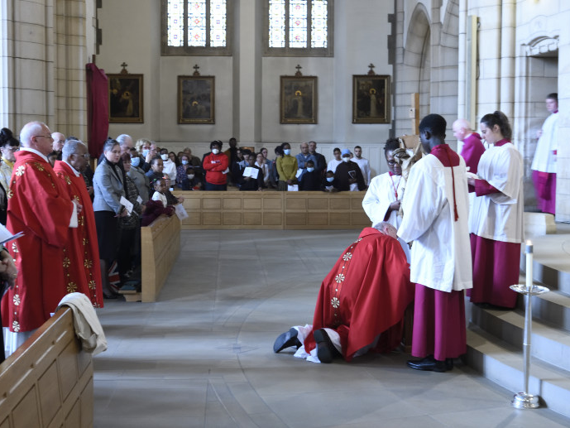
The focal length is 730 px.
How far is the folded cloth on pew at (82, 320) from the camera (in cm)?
351.2
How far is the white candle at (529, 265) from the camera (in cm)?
394.9
